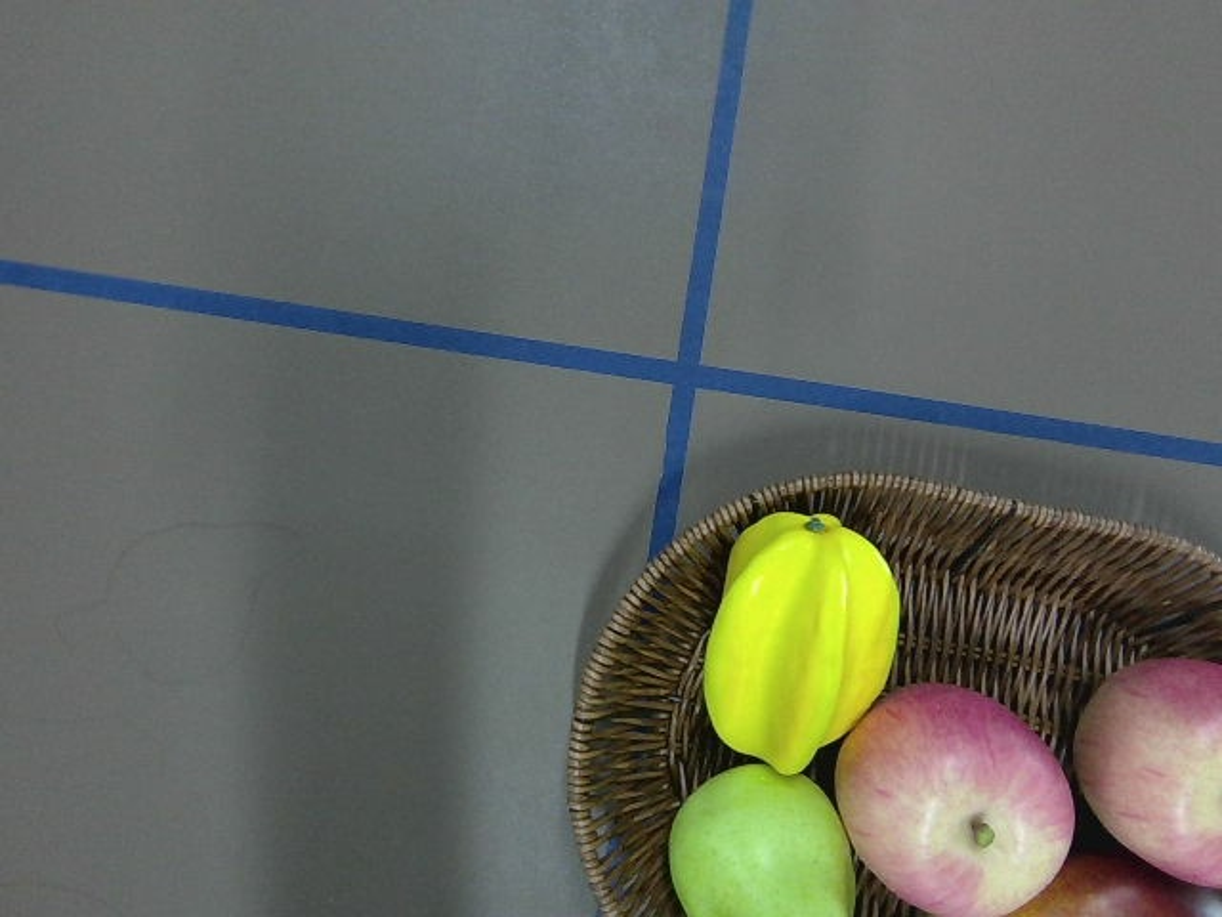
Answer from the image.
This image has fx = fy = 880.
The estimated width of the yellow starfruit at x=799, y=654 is 72 millimeters.
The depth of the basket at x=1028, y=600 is 378 millimeters.
